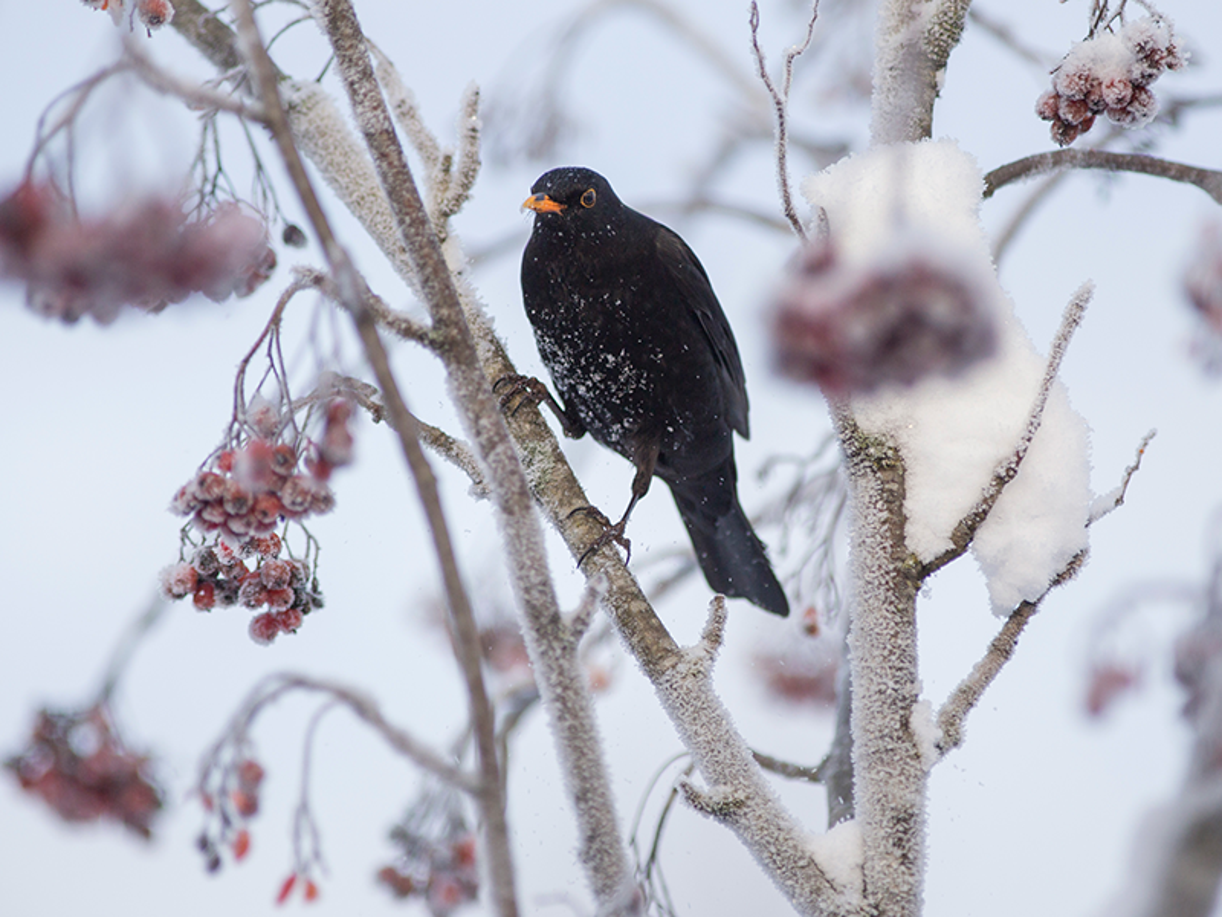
Q1. what's the real distance the clump of snow at (964, 402) to the thin twig at (1024, 440)
In millimeters, please.
A1. 48

Q2. what's the real distance the spot at pixel (843, 292) to the frost-covered branch at (1018, 625)
In millimeters, please.
A2. 270

Q3. what's the real distance the spot at pixel (694, 358) to the spot at pixel (89, 245)
In millimeters, please.
A3. 586

Q4. Depth to the frost-covered branch at (1018, 625), please. In millimeters, please.
A4. 660

Q5. Tell me how far into the scene the thin twig at (1024, 440) sits, measured from the camera. In millimeters, please.
A5. 642

Q6. Can you see whether the clump of snow at (964, 402) or the spot at pixel (89, 245) is farther from the camera?
A6. clump of snow at (964, 402)

